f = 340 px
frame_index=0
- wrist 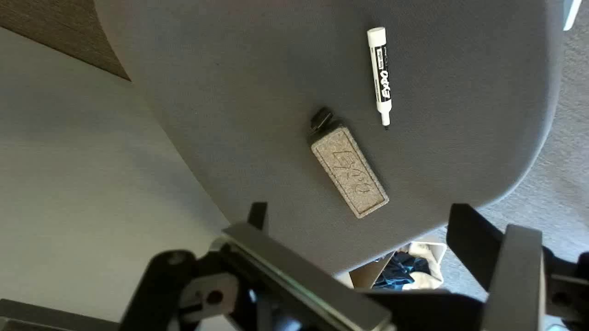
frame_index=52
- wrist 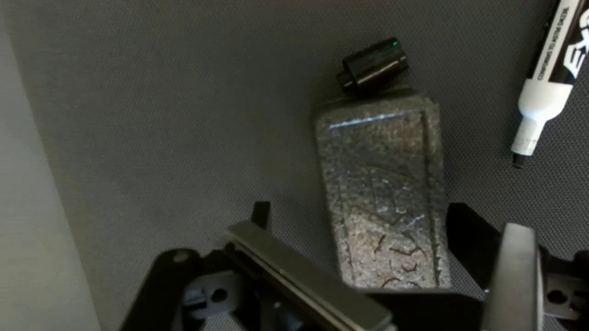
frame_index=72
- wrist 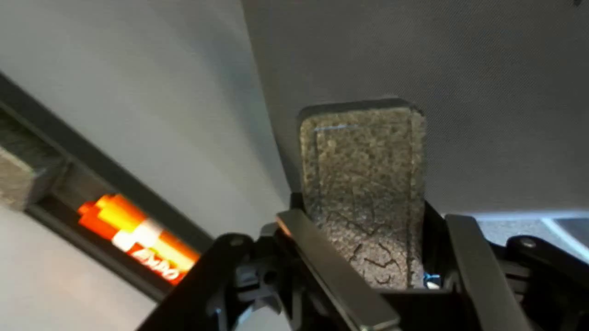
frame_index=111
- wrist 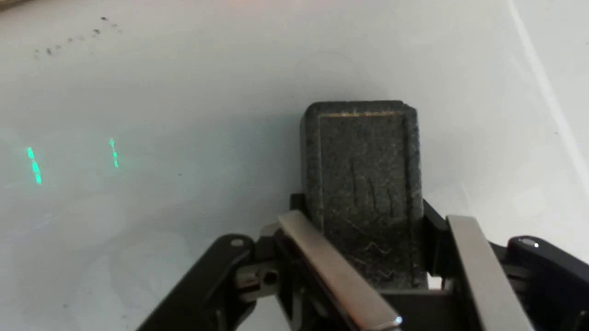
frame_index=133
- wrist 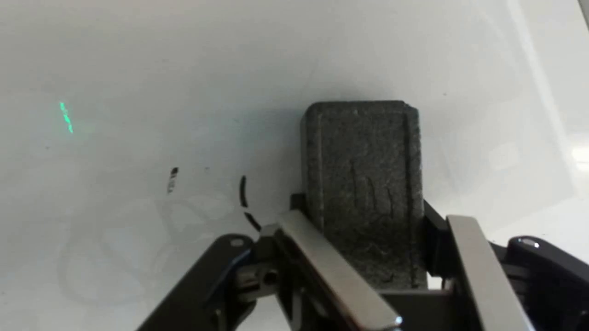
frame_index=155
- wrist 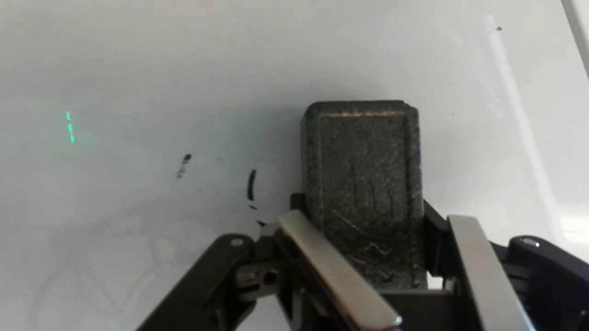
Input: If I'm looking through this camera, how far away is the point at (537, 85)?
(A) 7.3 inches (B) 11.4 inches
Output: (A) 7.3 inches
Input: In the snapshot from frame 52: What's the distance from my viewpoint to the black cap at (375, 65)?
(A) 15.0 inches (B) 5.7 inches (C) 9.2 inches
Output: (B) 5.7 inches
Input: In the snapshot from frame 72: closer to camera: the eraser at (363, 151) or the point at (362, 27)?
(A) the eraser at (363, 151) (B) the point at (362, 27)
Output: (A) the eraser at (363, 151)
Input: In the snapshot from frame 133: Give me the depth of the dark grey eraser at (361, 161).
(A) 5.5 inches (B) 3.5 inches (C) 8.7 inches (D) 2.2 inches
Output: (A) 5.5 inches
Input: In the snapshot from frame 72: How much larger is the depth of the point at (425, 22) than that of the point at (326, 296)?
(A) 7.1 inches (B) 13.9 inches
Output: (A) 7.1 inches
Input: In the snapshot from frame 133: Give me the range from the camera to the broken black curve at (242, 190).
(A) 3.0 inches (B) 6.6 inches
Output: (B) 6.6 inches
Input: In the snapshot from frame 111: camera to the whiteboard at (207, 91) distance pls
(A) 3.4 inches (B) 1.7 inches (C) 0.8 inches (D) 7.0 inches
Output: (D) 7.0 inches
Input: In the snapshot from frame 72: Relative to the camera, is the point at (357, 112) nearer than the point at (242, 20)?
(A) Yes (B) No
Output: (A) Yes
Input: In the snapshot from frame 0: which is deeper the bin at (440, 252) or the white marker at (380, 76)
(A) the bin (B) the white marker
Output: (A) the bin
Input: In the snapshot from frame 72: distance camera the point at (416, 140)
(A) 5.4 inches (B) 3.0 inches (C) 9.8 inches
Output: (A) 5.4 inches
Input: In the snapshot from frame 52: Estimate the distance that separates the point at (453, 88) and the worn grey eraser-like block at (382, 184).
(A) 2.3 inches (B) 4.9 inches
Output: (A) 2.3 inches
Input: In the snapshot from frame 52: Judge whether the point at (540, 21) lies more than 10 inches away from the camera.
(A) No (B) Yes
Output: (A) No
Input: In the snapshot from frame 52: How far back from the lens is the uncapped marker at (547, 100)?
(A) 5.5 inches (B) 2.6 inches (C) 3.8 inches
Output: (A) 5.5 inches
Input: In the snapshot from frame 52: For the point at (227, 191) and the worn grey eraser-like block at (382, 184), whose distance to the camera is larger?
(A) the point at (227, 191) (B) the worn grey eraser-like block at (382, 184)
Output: (A) the point at (227, 191)
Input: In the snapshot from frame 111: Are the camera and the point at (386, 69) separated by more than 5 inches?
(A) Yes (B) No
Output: (A) Yes
